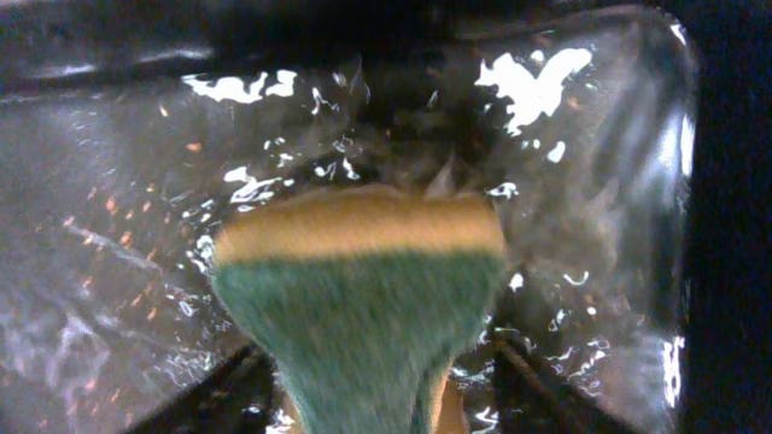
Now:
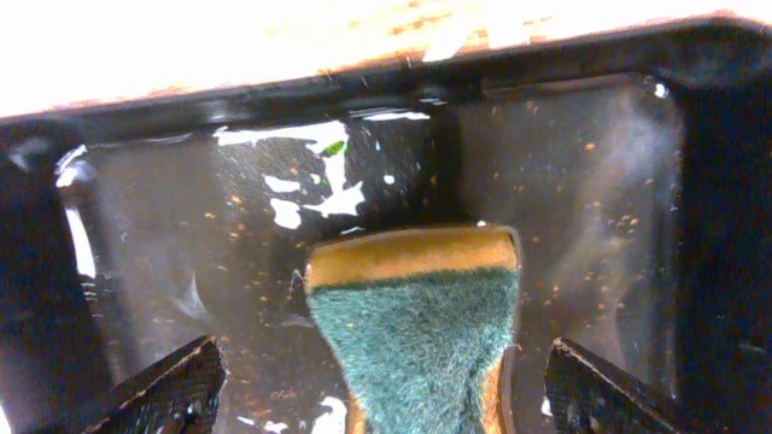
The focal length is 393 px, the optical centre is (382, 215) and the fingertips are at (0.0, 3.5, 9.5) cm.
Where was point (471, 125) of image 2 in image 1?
[434, 79]
